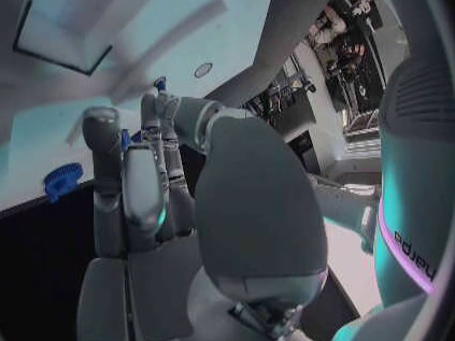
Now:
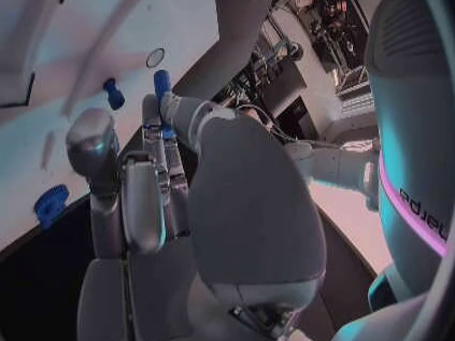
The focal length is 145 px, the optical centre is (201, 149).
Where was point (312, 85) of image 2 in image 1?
[321, 121]
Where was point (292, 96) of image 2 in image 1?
[299, 128]
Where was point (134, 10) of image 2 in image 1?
[205, 25]
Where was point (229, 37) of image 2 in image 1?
[260, 64]
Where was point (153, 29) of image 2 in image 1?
[210, 45]
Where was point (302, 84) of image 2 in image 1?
[312, 118]
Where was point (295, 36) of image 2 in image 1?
[310, 70]
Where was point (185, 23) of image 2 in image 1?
[234, 47]
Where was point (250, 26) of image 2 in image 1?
[278, 56]
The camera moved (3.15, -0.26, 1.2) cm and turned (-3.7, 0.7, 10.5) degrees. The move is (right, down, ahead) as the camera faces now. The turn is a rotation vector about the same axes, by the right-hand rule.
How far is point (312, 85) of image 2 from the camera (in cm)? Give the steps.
In image 1: (321, 121)
Lens distortion: too large to triangulate
Depth by eye ≈ 226.2 cm
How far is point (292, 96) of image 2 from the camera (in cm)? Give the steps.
In image 1: (299, 128)
Lens distortion: too large to triangulate
Depth by eye ≈ 130.3 cm
